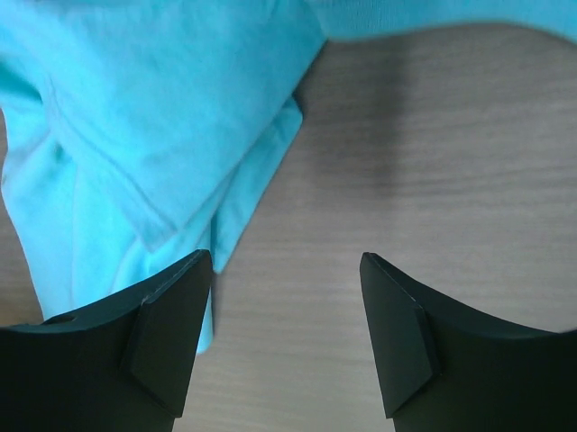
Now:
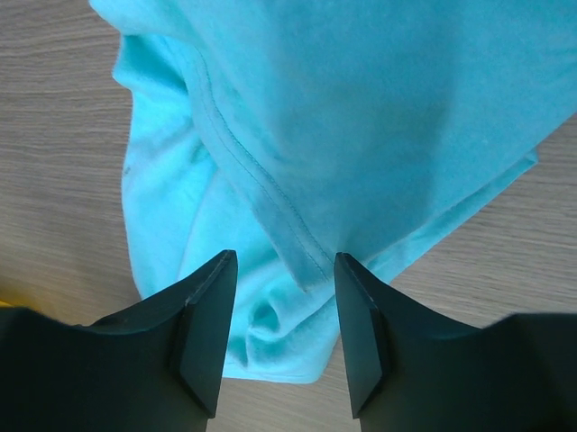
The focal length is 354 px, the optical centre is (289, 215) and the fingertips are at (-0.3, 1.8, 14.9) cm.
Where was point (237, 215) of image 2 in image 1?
[103, 202]
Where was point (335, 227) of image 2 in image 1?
[166, 195]
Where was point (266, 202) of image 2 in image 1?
[116, 184]
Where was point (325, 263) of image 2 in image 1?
[162, 225]
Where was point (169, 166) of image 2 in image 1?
[39, 169]
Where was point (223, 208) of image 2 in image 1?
[91, 198]
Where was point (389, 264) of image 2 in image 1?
[231, 222]
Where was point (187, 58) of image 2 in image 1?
[36, 72]
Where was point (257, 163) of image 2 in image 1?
[100, 151]
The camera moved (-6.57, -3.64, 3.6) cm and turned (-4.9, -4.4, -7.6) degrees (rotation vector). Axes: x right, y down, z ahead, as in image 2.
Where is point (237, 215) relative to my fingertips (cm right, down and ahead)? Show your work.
Same point in image 1: (103, 202)
Lens distortion: small
Corrected for the turn = (103, 202) rotated by (4.9, 4.4, 7.6) degrees = (140, 150)
Shift in x = 140 - 237 = -97 px
Pixels from centre = 140 - 289 = -149 px
Depth = (focal length * move right - pixels from centre * move ahead) / shift = (354 * (-6.57) - (-149) * 3.6) / (-97) = (-2325.78 - (-536.4)) / (-97) = -1789.38 / (-97) = 18.4 cm
Right of the camera = (x - centre x) * depth / focal length = (237 - 289) * 18.4 / 354 = -2.7 cm
Down from the camera = (y - centre y) * depth / focal length = (215 - 215) * 18.4 / 354 = 0.0 cm
From the fingertips = (right, down, depth) - fingertips = (-2.7, 0.0, 18.4) - (-0.3, 1.8, 14.9) = (-2.4, -1.8, 3.5) cm
If I closed now, would that point be between the fingertips? no
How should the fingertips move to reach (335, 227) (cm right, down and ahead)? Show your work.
Same point in image 1: (166, 195)
Lens distortion: small
Corrected for the turn = (166, 195) rotated by (4.9, 4.4, 7.6) degrees = (200, 151)
Shift in x = 200 - 335 = -135 px
Pixels from centre = 200 - 289 = -89 px
Depth = (focal length * move right - pixels from centre * move ahead) / shift = (354 * (-6.57) - (-89) * 3.6) / (-135) = (-2325.78 - (-320.4)) / (-135) = -2005.38 / (-135) = 14.9 cm
Right of the camera = (x - centre x) * depth / focal length = (335 - 289) * 14.9 / 354 = 1.9 cm
Down from the camera = (y - centre y) * depth / focal length = (227 - 215) * 14.9 / 354 = 0.5 cm
From the fingertips = (right, down, depth) - fingertips = (1.9, 0.5, 14.9) - (-0.3, 1.8, 14.9) = (2.2, -1.3, 0.0) cm
If I closed now, would that point be between the fingertips? maybe
